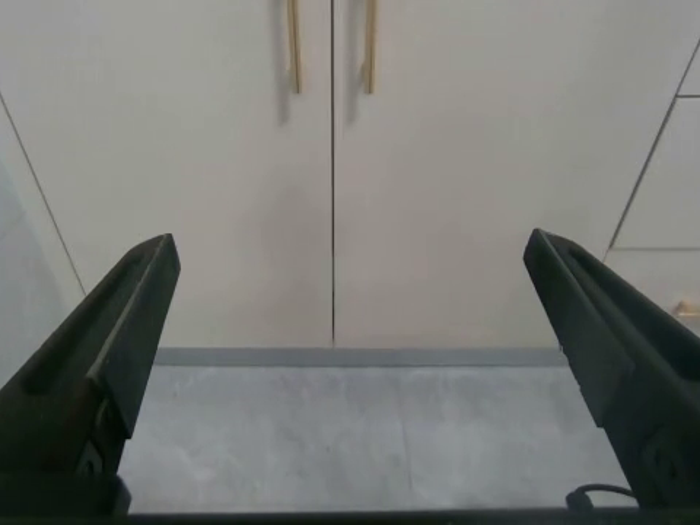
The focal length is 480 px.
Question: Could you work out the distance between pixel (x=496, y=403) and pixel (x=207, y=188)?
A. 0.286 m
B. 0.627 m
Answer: B

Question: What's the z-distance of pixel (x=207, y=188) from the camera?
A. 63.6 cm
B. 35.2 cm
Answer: A

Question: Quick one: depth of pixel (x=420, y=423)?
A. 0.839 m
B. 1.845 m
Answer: A

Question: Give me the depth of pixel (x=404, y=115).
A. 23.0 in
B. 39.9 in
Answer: A

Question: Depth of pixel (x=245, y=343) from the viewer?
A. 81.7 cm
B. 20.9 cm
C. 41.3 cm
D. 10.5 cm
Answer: A

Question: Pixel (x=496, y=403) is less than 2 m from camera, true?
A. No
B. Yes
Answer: B

